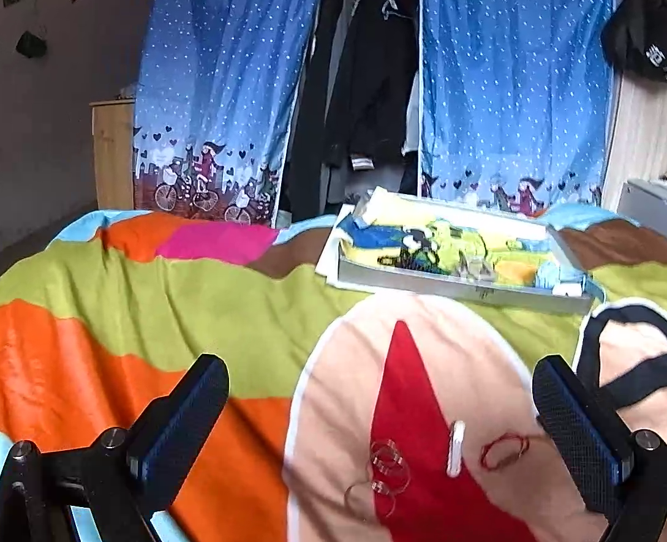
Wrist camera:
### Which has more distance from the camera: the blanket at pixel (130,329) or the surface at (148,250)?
The surface at (148,250).

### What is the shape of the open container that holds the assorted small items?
Rectangular and shallow.

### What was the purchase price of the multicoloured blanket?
The photo does not show what the blanket cost, so its price cannot be determined.

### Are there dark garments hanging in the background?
Yes, dark garments are hanging in the background.

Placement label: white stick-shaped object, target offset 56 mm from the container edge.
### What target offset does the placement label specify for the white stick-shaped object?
56 mm.

